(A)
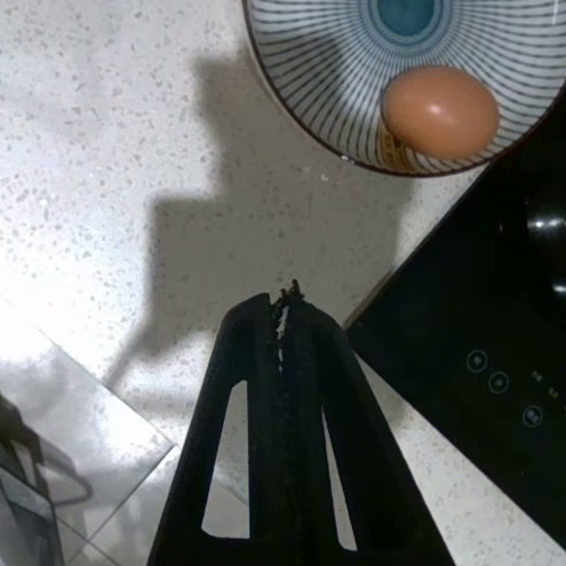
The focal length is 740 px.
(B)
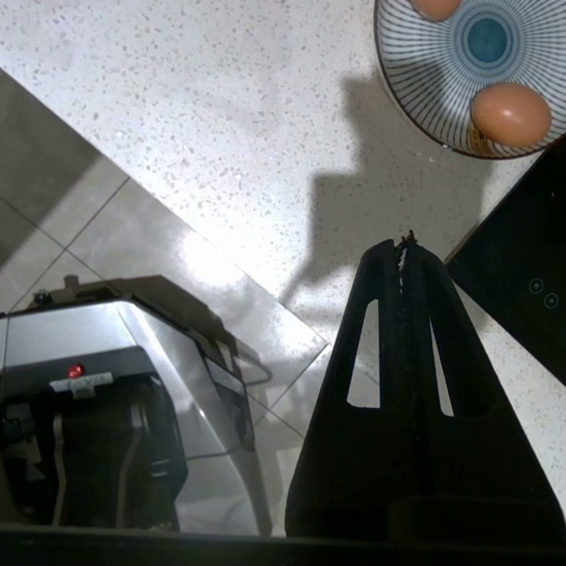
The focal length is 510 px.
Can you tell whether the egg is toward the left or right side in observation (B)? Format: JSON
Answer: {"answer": "right"}
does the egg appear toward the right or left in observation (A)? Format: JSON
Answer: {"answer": "right"}
